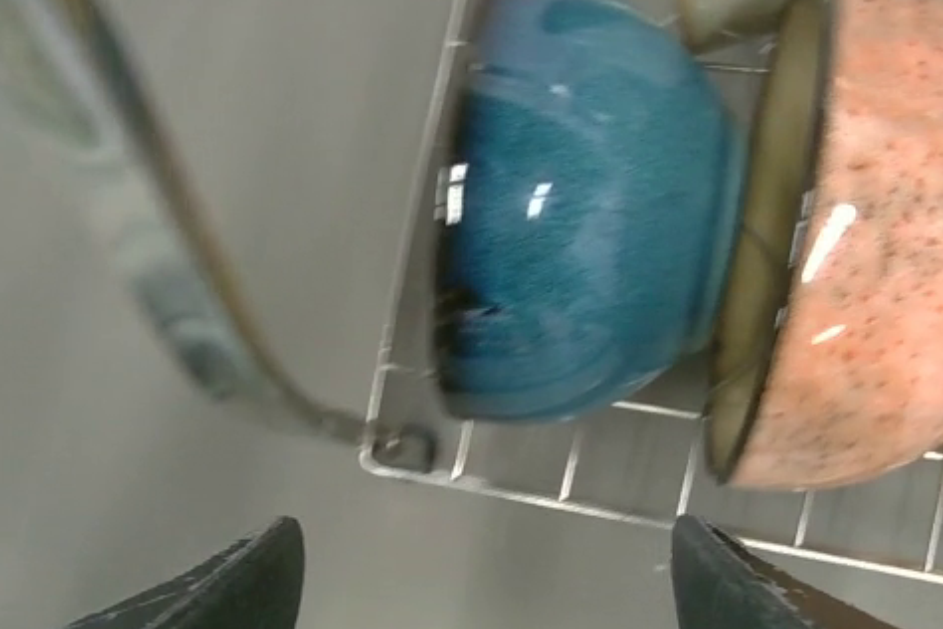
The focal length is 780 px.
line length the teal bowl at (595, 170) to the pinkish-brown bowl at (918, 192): 0.064 meters
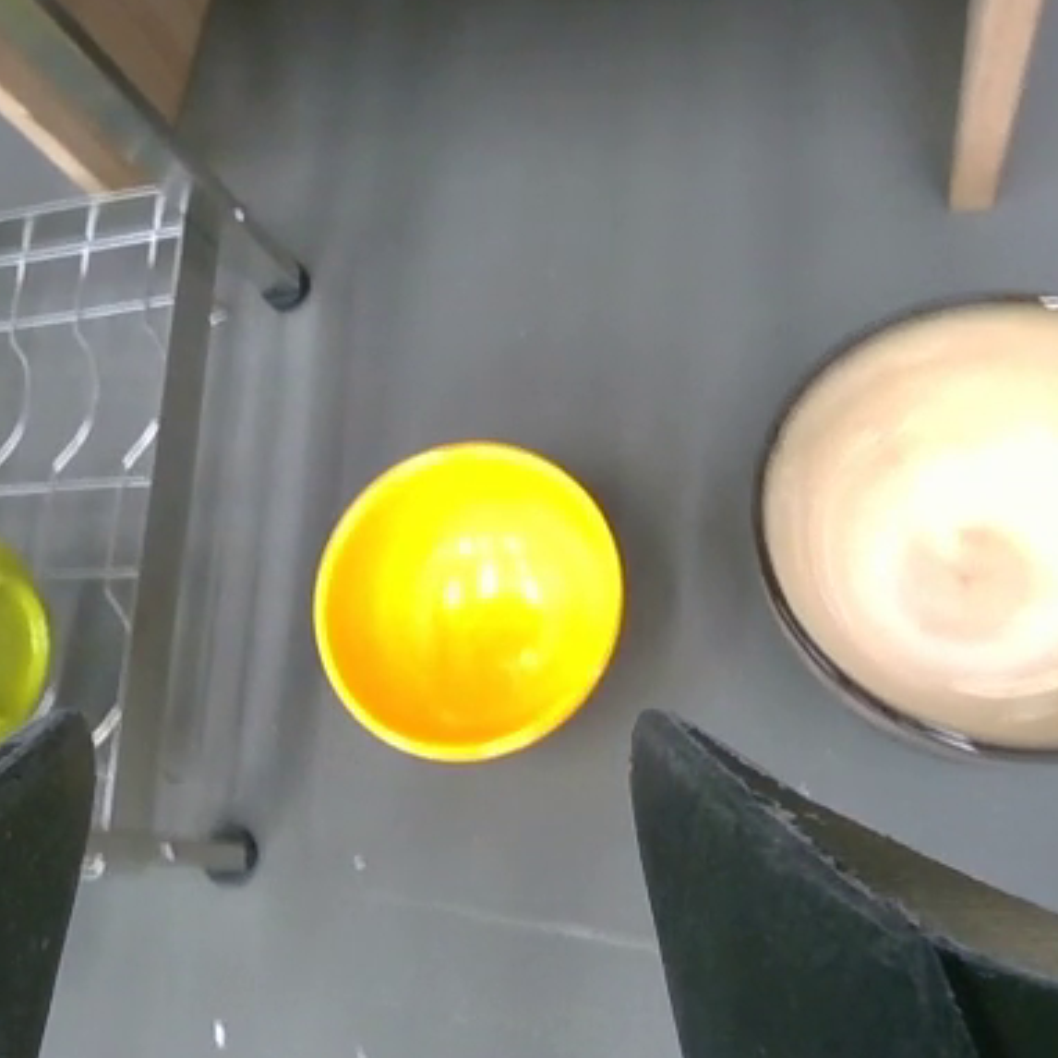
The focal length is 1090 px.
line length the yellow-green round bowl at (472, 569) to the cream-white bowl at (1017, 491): 0.182 meters
